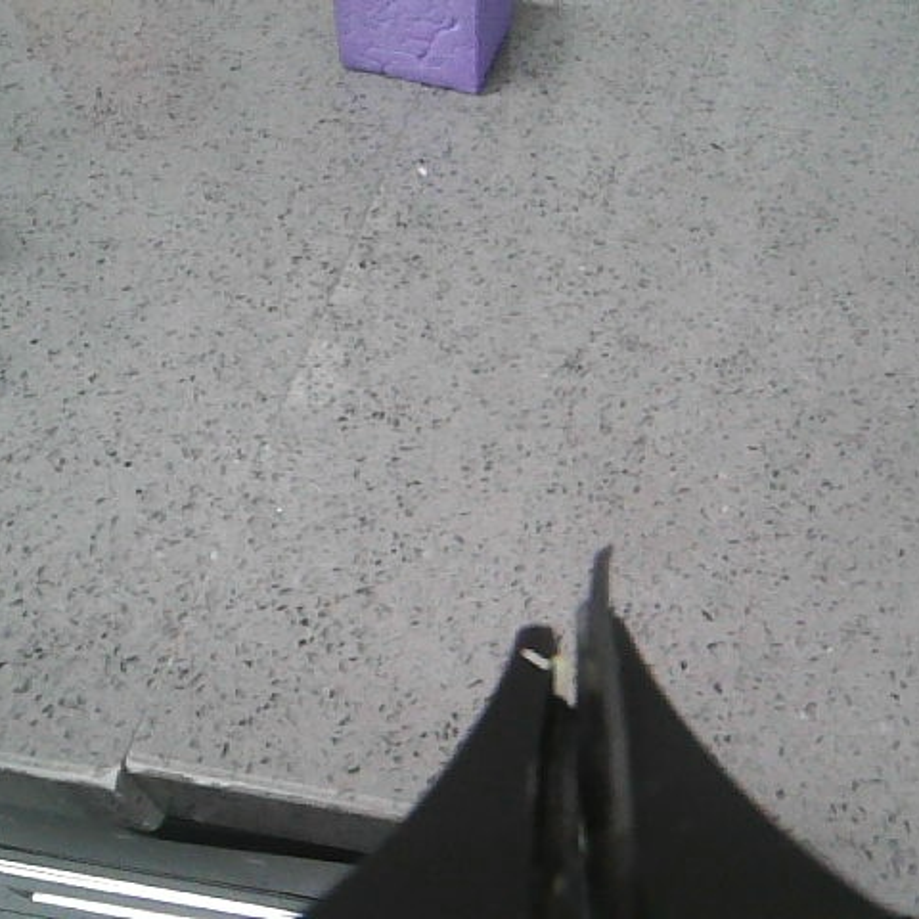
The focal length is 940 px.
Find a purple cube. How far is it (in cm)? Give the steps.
Pixel: (441, 43)
Opposite edges: (339, 45), (498, 45)
Apparent span = 498 - 339 = 159 px
Physical span ≈ 6.5 cm
Depth = focal length × physical span / apparent span = 940 × 6.5 / 159 = 38.4 cm
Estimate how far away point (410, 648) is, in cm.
24.3
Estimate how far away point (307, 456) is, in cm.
27.7
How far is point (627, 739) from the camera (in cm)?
8.5
